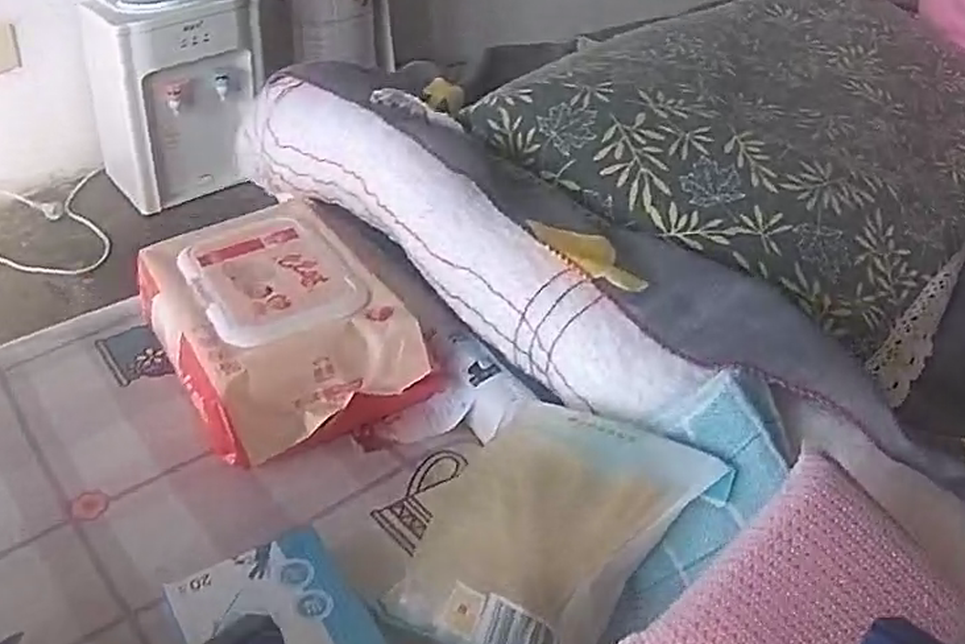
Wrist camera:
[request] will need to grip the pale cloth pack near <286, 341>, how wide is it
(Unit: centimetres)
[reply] 11.2 cm.
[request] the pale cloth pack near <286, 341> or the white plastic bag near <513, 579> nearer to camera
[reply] The white plastic bag.
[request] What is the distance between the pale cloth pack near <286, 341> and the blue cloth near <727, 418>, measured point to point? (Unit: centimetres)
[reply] 20.5 cm.
